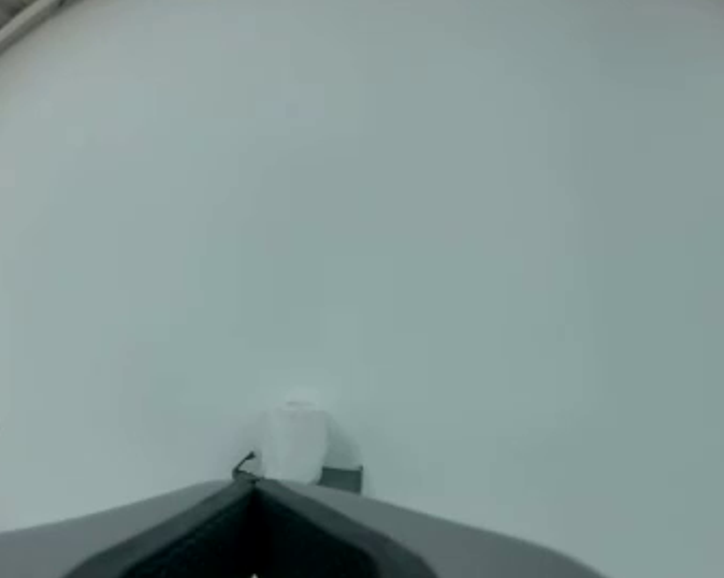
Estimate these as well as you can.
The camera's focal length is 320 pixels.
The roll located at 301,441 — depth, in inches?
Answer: ~15.1in.
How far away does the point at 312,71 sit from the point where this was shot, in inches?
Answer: ~21.2in.
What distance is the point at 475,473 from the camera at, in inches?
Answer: ~17.0in.
